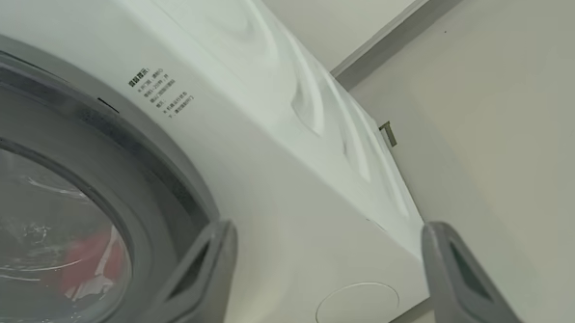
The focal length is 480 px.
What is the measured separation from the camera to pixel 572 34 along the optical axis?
2.253 feet

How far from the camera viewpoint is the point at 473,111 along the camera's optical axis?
733 mm

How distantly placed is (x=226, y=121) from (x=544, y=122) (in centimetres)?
46.1

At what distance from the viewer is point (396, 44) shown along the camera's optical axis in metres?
1.016

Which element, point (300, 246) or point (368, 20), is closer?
point (300, 246)

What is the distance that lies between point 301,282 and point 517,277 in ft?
0.798

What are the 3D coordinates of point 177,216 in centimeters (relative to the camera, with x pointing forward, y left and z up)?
(38.5, 8.9, -4.4)

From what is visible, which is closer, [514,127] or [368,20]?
[514,127]

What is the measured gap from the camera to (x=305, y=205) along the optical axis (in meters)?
0.442

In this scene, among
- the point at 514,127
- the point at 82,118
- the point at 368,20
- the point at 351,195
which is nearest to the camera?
the point at 82,118

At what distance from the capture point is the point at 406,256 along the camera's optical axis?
0.500 metres

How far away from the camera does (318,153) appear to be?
0.445m

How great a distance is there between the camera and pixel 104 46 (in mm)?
343

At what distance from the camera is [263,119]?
15.57 inches

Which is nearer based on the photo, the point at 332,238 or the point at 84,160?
the point at 84,160

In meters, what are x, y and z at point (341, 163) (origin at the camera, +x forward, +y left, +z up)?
(0.477, -0.053, -0.002)

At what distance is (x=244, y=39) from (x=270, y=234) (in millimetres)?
187

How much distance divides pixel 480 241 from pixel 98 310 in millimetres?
457

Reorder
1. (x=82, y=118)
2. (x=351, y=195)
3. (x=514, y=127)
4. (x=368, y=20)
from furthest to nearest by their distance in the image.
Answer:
(x=368, y=20) → (x=514, y=127) → (x=351, y=195) → (x=82, y=118)

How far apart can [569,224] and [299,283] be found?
0.309 metres

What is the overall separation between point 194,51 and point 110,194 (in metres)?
0.133

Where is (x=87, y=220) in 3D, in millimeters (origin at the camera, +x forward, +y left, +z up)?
(516, 214, -63)

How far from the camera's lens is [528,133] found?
0.633m
